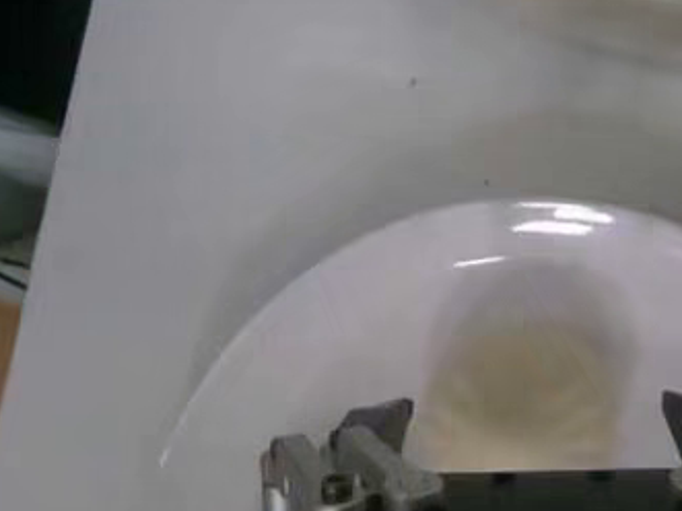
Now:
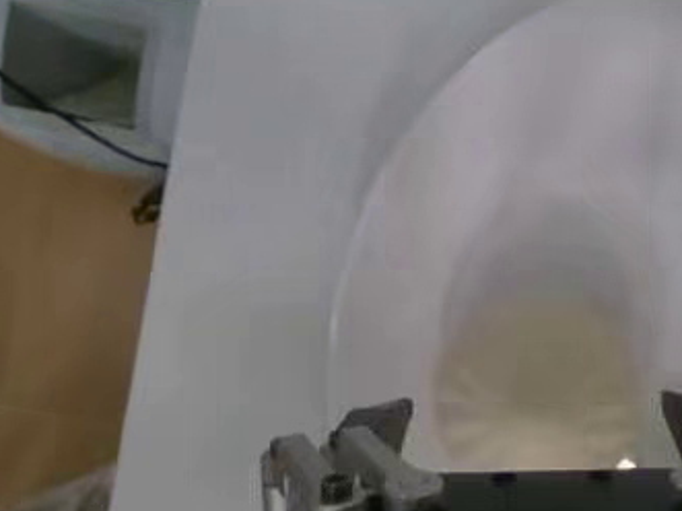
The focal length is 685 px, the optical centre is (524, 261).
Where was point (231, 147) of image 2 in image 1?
[61, 374]
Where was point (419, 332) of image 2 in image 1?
out of view
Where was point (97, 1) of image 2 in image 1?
[45, 155]
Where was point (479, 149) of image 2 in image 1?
[286, 375]
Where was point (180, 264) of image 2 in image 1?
[4, 490]
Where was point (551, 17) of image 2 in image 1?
[351, 252]
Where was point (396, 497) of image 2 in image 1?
on the gripper
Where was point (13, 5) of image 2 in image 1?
out of view
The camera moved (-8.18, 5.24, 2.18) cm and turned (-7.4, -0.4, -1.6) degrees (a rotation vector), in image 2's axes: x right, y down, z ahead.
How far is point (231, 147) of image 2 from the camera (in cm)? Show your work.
Same point in image 1: (61, 374)
Lens distortion: small
Corrected for the turn = (61, 374) rotated by (7.4, 0.4, 1.6) degrees = (72, 272)
Parallax in x = 72 - 231 = -159 px
Pixels from centre = 72 - 524 = -452 px
Depth = (focal length * move right - pixels from centre * move ahead) / parallax = (685 * (-8.18) - (-452) * 2.18) / (-159) = (-5603.3 - (-985.36)) / (-159) = -4617.94 / (-159) = 29.0 cm
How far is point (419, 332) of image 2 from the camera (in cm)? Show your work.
Same point in image 1: out of view, so can't triangulate
Estimated depth ≈ 27.3 cm
